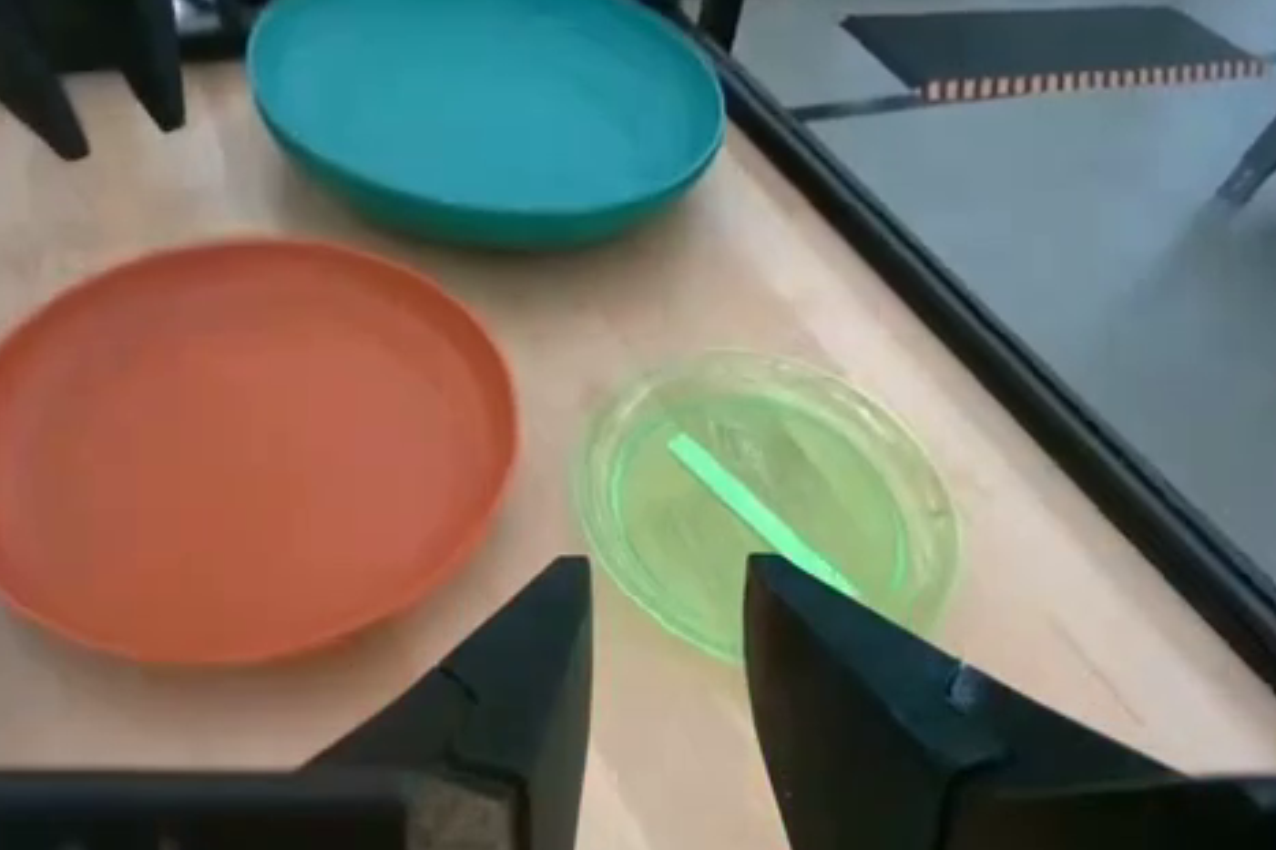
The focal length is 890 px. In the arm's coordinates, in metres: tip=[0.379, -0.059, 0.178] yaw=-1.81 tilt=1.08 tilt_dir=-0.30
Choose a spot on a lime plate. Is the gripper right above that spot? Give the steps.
Lime plate: at (771, 498)
Spot straight below the gripper: below the image
Error right in the image: about 0.092 m
Error up in the image: about 0.164 m
Image right, in the arm's axes = (cos(yaw), sin(yaw)) = (cos(-1.81), sin(-1.81)) = (-0.237, -0.972)
Image up, in the arm's axes = (-sin(yaw), cos(yaw)) = (0.972, -0.237)
Move = error right * image right + error up * image up = 0.092 * (-0.237, -0.972) + 0.164 * (0.972, -0.237) = (0.138, -0.128) m
Target = tip + move = (0.379, -0.059) + (0.138, -0.128) = (0.517, -0.187) m
Distance to move = sqrt(0.138^2 + (-0.128)^2) = 0.188 m
Lined up (within 0.02 m)? 0.188 >= 0.02, so no
